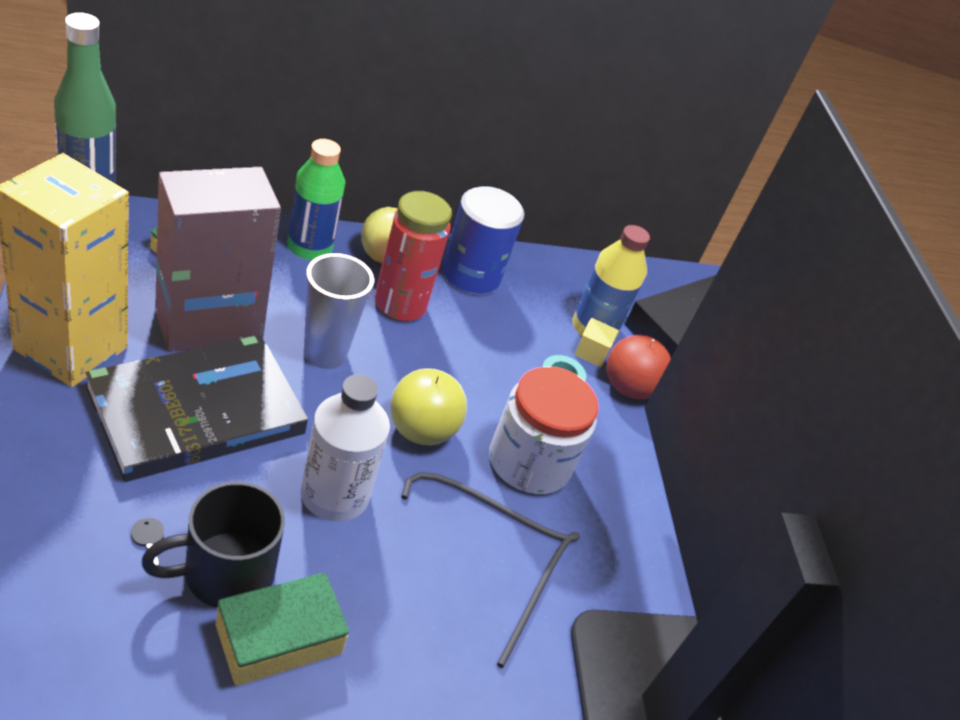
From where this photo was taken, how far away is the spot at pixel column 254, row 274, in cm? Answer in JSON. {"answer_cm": 98.9}
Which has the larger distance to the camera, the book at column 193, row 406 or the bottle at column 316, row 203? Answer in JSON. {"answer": "bottle"}
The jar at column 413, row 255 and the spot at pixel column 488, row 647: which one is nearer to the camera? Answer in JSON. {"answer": "spot at pixel column 488, row 647"}
